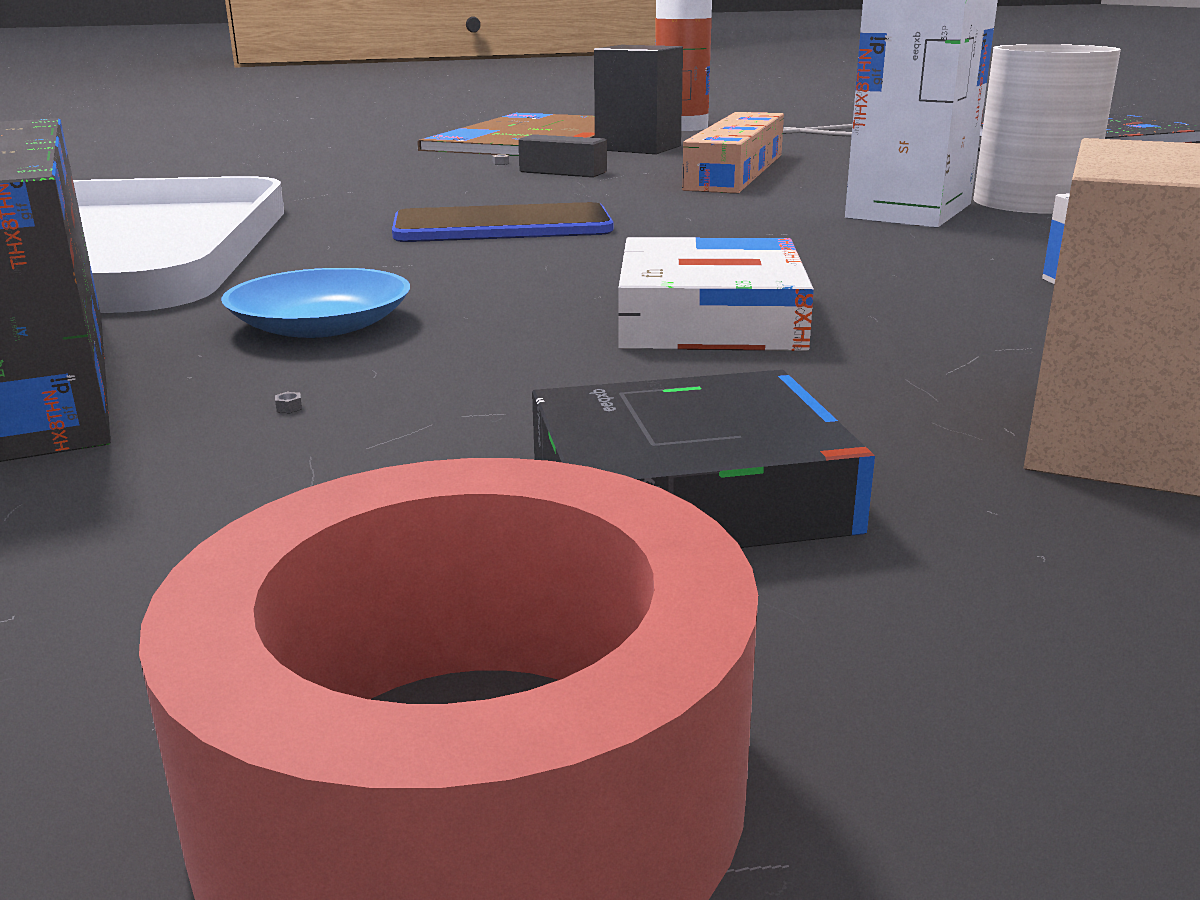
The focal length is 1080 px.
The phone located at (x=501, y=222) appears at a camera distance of 687 millimetres.
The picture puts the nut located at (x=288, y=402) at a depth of 413 millimetres.
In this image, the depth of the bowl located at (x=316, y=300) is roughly 541 millimetres.
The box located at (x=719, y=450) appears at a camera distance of 314 millimetres.
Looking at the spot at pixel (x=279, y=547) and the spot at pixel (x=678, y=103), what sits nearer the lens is the spot at pixel (x=279, y=547).
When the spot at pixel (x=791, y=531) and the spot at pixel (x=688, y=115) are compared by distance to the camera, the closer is the spot at pixel (x=791, y=531).
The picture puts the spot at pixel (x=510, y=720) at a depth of 169 millimetres.
